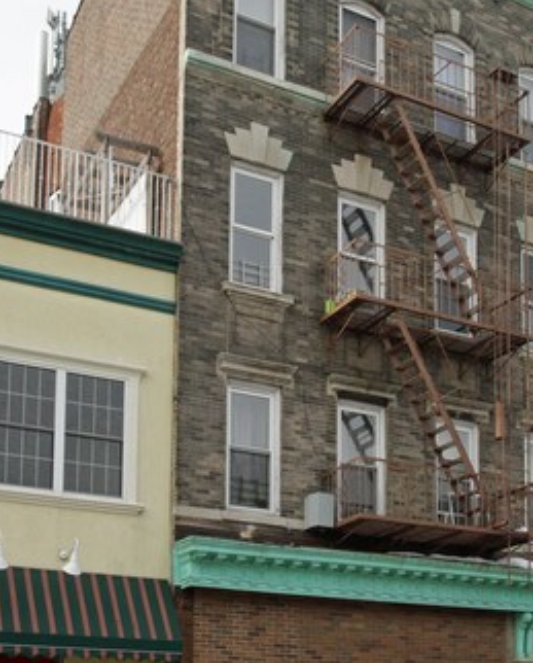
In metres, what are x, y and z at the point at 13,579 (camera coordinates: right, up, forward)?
(-3.04, -2.99, 18.13)

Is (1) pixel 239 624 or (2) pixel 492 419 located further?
(2) pixel 492 419

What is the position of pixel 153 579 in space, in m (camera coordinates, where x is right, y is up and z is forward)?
(-1.46, -3.20, 19.30)

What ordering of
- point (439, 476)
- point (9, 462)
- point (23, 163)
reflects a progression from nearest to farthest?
point (9, 462) → point (439, 476) → point (23, 163)

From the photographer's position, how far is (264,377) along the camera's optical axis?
21.0 meters

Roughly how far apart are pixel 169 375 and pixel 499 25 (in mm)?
9401

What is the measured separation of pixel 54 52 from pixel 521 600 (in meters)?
17.0

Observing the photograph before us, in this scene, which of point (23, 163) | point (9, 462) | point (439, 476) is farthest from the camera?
point (23, 163)

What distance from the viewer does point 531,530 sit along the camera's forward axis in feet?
76.6

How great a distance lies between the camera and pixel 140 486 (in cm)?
1957

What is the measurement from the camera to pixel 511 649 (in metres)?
22.5

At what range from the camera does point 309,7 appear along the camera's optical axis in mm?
23055

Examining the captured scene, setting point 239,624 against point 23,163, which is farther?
point 23,163

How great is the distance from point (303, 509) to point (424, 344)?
3485 millimetres

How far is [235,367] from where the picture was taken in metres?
20.7

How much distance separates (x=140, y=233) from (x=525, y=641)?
854 cm

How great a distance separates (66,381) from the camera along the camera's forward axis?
1940cm

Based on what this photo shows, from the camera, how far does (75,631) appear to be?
18.0 meters

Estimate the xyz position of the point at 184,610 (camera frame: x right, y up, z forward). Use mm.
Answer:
(-1067, -3629, 19447)

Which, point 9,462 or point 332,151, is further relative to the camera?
point 332,151

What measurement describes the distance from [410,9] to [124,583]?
10.8 m

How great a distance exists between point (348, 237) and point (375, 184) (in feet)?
3.25

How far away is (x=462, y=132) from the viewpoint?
79.9 ft
